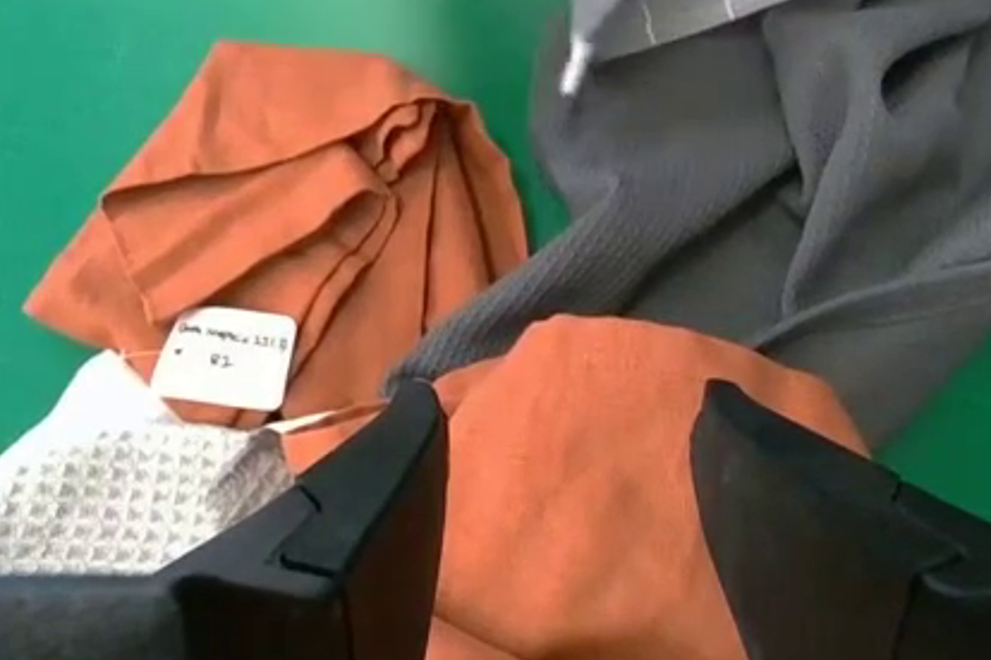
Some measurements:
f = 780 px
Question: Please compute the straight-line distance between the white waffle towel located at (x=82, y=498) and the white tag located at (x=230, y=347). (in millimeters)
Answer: Roughly 70 mm

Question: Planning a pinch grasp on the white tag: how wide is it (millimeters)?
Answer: Roughly 50 mm

